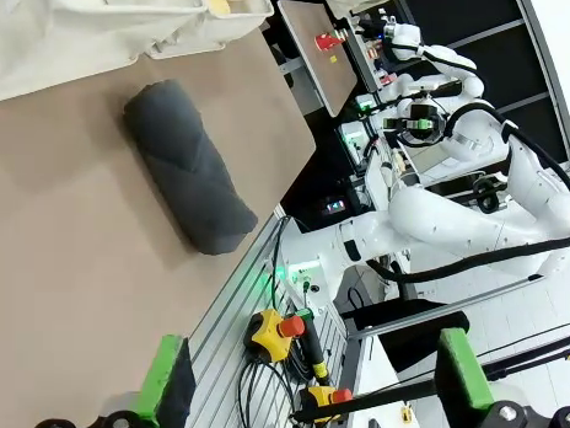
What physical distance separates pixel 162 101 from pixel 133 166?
81 mm

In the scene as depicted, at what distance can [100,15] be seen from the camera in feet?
1.025

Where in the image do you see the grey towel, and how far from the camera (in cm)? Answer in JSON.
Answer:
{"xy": [189, 164], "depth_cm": 48.5}

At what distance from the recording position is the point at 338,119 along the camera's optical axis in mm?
2235

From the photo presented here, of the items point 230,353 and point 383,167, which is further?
point 383,167

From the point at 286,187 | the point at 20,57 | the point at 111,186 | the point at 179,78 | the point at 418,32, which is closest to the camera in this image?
the point at 20,57

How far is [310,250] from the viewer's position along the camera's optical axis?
104.1 centimetres

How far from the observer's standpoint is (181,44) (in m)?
0.610

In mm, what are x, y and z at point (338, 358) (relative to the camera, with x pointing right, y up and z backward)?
(143, -392, -1160)

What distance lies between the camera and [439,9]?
353.9 cm

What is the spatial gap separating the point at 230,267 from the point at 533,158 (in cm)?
75.6

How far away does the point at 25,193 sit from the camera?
0.343 meters

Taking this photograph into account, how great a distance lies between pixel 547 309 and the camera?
2513mm

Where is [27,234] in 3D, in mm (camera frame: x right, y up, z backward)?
(-218, -16, -333)

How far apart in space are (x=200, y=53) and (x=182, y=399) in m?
0.687

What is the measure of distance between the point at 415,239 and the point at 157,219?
613 millimetres

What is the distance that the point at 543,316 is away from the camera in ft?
8.144

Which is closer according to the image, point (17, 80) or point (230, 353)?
point (17, 80)
